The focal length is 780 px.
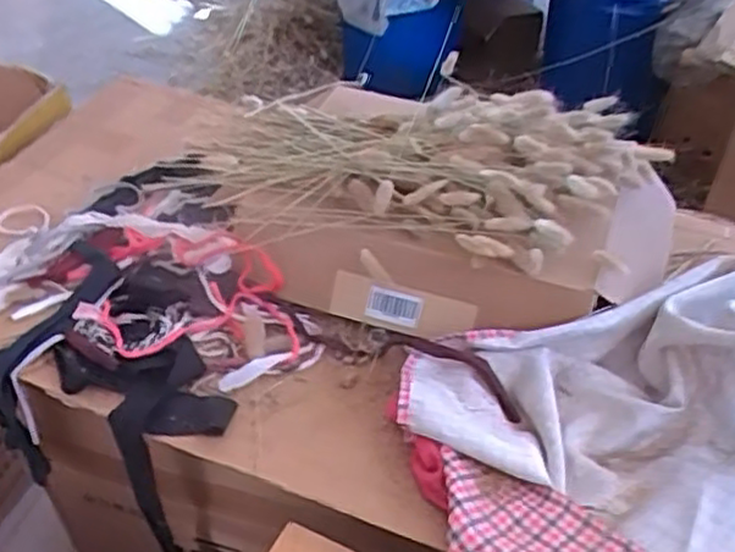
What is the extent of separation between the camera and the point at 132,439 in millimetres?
677

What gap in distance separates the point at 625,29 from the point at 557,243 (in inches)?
35.46

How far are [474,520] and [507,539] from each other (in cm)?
2.5

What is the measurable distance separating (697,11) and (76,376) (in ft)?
3.713

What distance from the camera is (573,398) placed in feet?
2.119

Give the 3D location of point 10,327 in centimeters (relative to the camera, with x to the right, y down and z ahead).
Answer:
(-34.2, 5.0, 74.4)

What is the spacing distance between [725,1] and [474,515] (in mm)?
1054

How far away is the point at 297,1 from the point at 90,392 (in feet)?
6.004

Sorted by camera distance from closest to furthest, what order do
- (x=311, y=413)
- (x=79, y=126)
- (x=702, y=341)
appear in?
1. (x=702, y=341)
2. (x=311, y=413)
3. (x=79, y=126)

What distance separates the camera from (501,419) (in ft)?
2.092

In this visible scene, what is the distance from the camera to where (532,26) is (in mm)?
1792

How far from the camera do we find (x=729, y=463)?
0.598 m

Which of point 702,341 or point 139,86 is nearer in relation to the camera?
point 702,341

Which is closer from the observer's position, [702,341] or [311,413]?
[702,341]

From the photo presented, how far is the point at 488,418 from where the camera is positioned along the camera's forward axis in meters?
0.633

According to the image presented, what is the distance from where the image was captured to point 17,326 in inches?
29.34

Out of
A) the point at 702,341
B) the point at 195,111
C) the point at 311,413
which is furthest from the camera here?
the point at 195,111

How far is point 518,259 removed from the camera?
65.2 cm

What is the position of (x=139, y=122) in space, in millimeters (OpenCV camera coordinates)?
(-295, -198, 1007)

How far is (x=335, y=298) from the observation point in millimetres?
737

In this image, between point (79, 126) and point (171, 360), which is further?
point (79, 126)

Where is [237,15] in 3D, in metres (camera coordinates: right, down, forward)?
(-0.401, -0.804, 2.401)

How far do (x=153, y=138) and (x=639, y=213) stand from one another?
578 millimetres
